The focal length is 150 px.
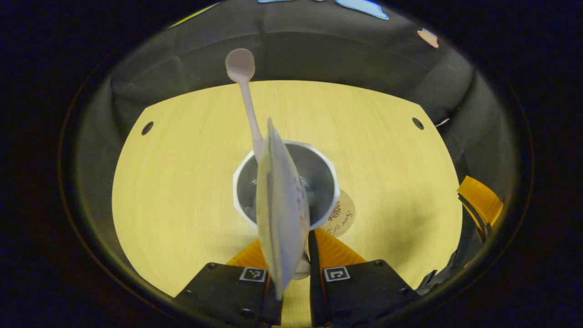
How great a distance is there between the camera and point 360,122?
0.31 m

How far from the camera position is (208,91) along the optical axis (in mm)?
352

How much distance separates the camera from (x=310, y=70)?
0.37m

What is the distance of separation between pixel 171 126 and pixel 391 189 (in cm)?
57.8

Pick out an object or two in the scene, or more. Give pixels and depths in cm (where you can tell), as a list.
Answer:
- toothpaste tube [283,214]
- wooden desktop [182,182]: 23.2 cm
- round cork coaster [342,217]: 21.8 cm
- pale toothbrush [248,100]
- white cup [319,182]

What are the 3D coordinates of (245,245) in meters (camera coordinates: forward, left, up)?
(0.191, 0.074, -0.147)

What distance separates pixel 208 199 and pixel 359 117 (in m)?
0.39

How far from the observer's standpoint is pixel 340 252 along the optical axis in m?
0.09

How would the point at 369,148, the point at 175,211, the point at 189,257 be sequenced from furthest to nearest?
the point at 369,148 → the point at 175,211 → the point at 189,257

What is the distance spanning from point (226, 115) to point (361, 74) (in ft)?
1.50

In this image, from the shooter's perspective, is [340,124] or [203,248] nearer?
[203,248]

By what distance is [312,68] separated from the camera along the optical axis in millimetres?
362

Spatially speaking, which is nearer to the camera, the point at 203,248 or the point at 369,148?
the point at 203,248

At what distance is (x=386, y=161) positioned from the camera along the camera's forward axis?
0.868 ft

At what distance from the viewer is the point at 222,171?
0.24 meters

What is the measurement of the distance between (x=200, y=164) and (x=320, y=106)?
31.0 cm

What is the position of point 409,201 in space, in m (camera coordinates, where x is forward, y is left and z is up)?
(0.226, -0.253, -0.088)

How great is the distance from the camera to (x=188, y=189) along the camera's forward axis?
226mm
